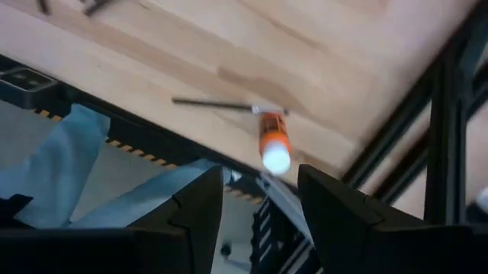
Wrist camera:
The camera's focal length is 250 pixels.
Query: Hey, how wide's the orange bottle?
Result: 1.2 inches
